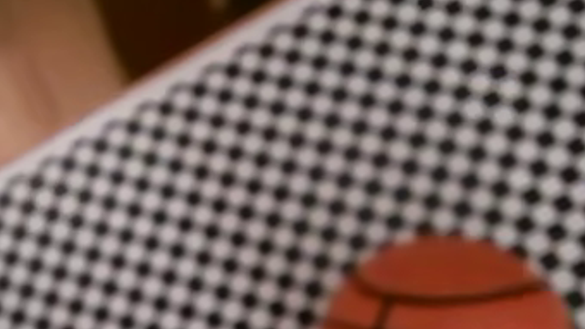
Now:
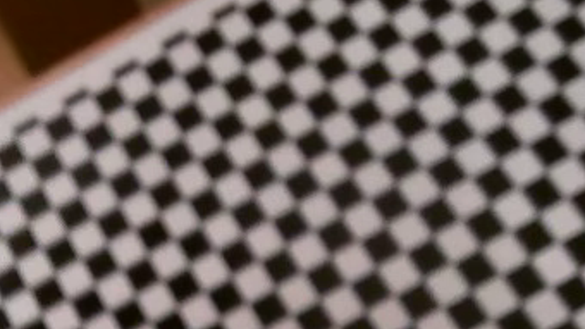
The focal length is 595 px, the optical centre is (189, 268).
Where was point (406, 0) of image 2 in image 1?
[433, 4]
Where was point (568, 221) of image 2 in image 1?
[532, 150]
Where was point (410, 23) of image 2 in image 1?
[435, 19]
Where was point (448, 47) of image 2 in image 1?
[459, 36]
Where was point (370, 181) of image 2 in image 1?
[405, 124]
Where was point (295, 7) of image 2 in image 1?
[358, 8]
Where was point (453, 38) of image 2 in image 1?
[463, 30]
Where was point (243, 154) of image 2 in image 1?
[321, 106]
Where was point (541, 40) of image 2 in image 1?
[521, 32]
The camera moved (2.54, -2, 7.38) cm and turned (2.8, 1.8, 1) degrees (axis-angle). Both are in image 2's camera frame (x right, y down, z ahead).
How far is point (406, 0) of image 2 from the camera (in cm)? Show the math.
In image 1: (433, 4)
Lens distortion: small
With the camera's turn undone = (433, 4) rotated by (-2.8, -1.8, -1) degrees = (403, 37)
Shift in y = 37 - 0 = 37 px
Pixels from centre = 37 - 268 = -231 px
Depth = (focal length × move down - pixels from centre × move ahead) / shift = (595 × (-2) - (-231) × 7.38) / 37 = (-1190 - (-1704.78)) / 37 = 514.78 / 37 = 13.9 cm
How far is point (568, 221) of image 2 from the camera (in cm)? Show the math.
In image 1: (532, 150)
Lens distortion: small
With the camera's turn undone = (532, 150) rotated by (-2.8, -1.8, -1) degrees = (503, 176)
Shift in x = 503 - 568 = -65 px
Pixels from centre = 503 - 189 = 314 px
Depth = (focal length × move right - pixels from centre × move ahead) / shift = (595 × 2.54 - 314 × 7.38) / (-65) = (1511.3 - 2317.32) / (-65) = -806.02 / (-65) = 12.4 cm
